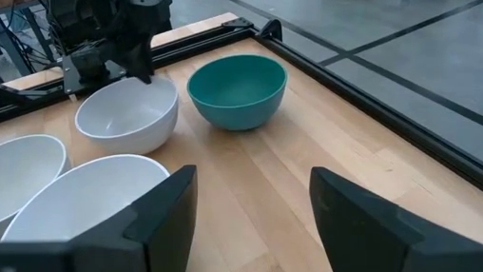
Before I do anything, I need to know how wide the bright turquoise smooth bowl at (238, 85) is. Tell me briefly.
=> That'd be about 14.3 centimetres.
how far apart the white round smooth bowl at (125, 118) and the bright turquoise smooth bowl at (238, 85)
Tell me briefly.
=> Estimated: 19.8 centimetres.
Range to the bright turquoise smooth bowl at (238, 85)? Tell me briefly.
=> Looks like 53.4 centimetres.
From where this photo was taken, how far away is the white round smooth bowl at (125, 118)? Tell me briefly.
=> About 50.5 centimetres from the camera.
